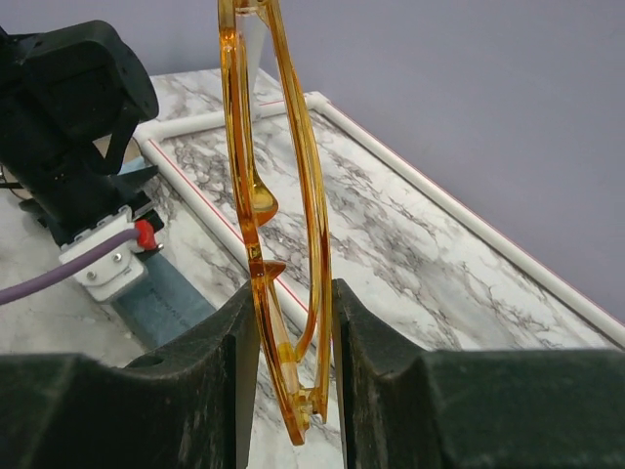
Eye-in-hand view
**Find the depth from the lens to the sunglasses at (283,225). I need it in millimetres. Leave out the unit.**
548

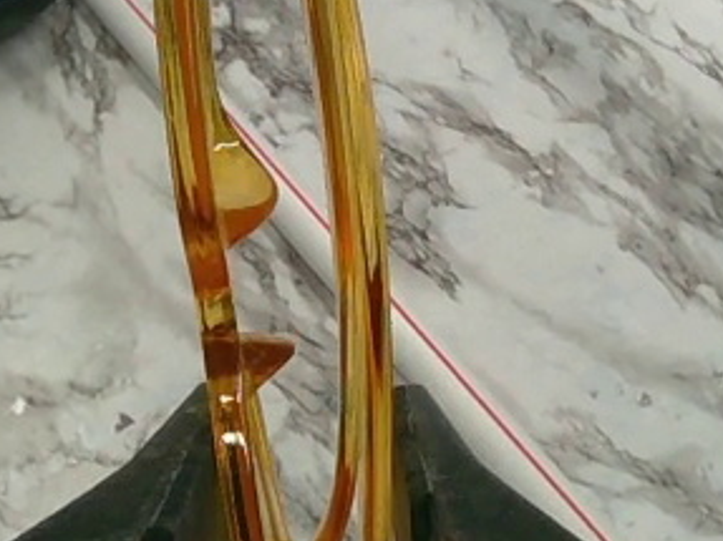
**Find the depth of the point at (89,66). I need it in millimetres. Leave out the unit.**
534

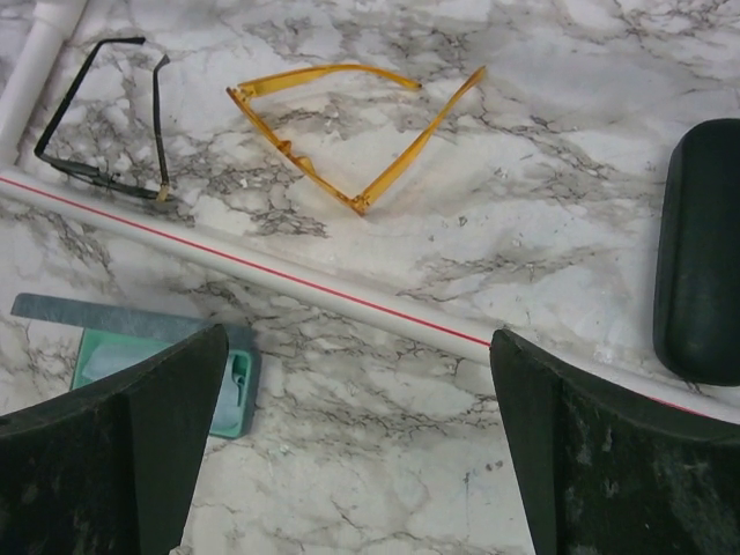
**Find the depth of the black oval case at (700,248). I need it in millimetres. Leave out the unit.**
262

